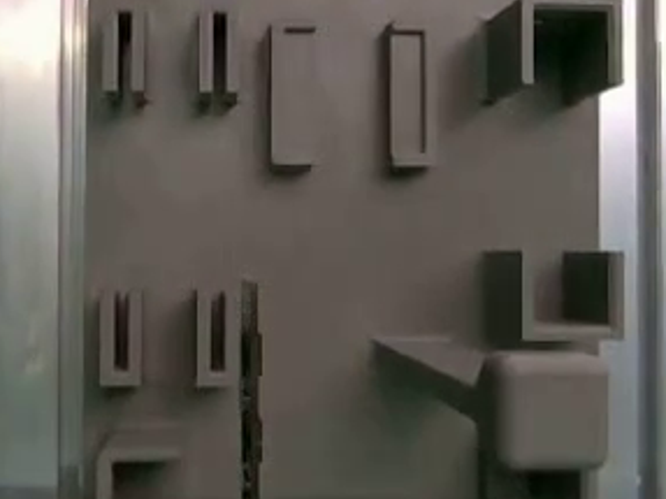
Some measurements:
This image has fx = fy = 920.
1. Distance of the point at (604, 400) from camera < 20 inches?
yep
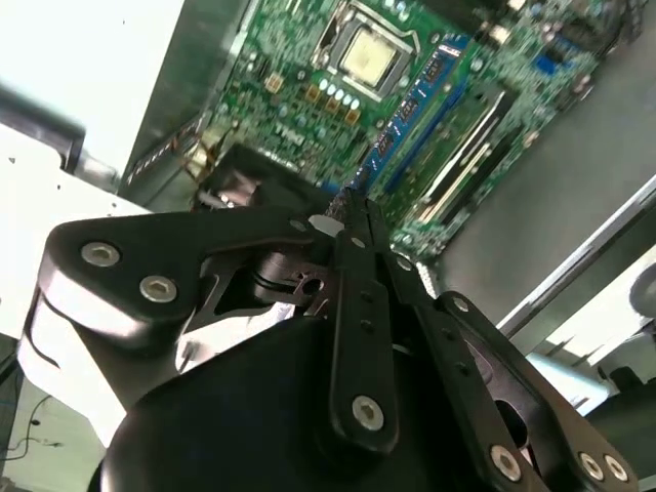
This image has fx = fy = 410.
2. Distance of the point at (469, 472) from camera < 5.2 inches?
yep
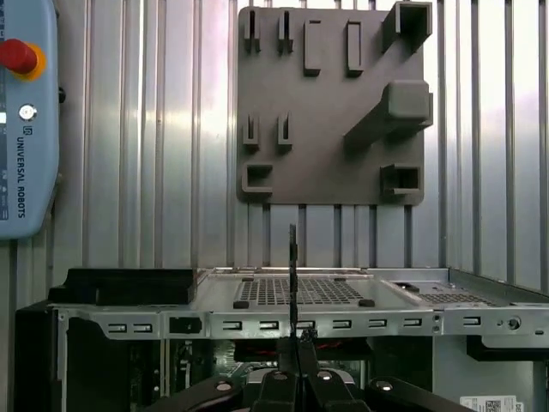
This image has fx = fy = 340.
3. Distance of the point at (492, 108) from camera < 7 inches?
nope
